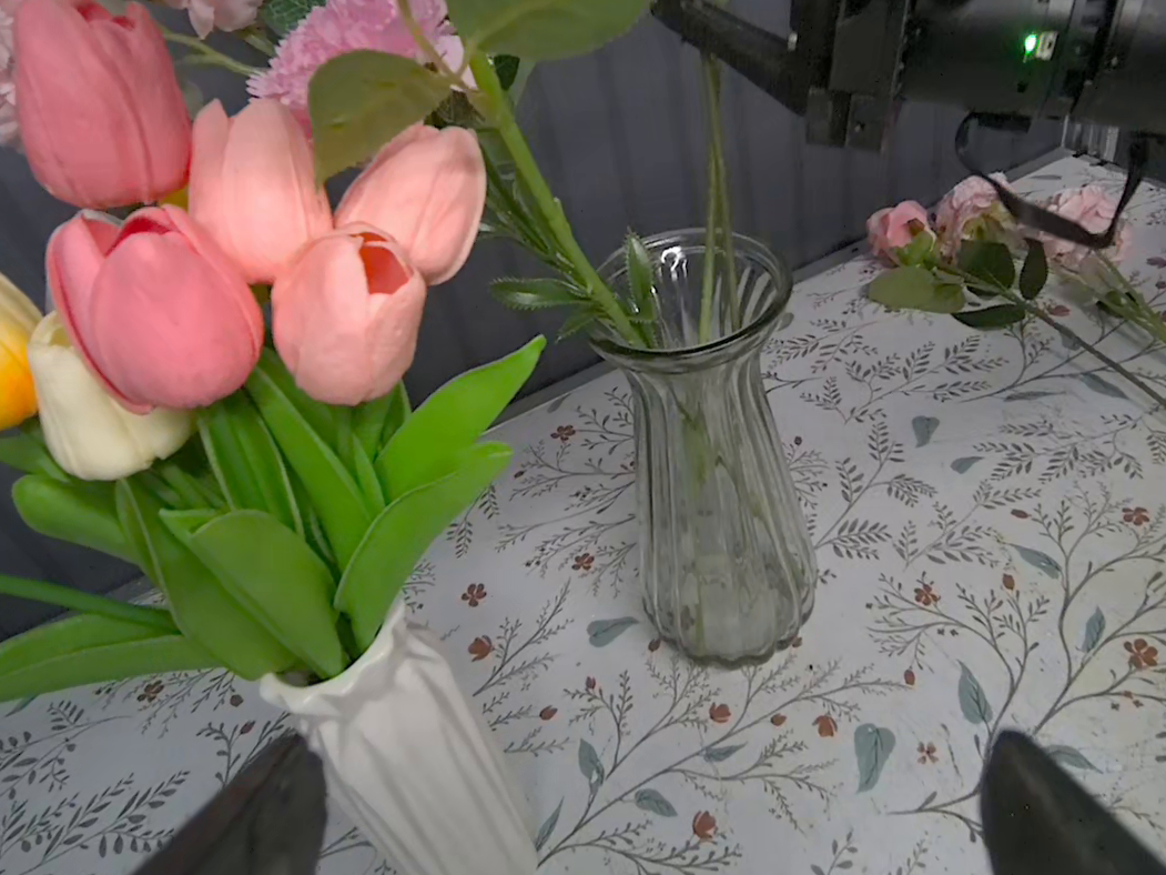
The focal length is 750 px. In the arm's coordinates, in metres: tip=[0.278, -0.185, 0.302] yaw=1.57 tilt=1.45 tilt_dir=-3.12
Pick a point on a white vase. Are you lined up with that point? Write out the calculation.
White vase: pixel (409, 787)
Spot straight below the gripper: below the picture
Offset right in the picture ≈ -0.119 m
Offset up in the picture ≈ 0.092 m
Picture right, in the arm's axes = (cos(yaw), sin(yaw)) = (cos(1.57), sin(1.57)) = (0.001, 1.000)
Picture up, in the arm's axes = (-sin(yaw), cos(yaw)) = (-1.000, 0.001)
Move = offset right · picture right + offset up · picture up = -0.119 · (0.001, 1.000) + 0.092 · (-1.000, 0.001) = (-0.092, -0.119) m
New position = tip + move = (0.278, -0.185) + (-0.092, -0.119) = (0.186, -0.304) m
Length of the move = √((-0.092)² + (-0.119)²) = 0.150 m
Lined up (within 0.02 m)? 0.150 ≥ 0.02, so no
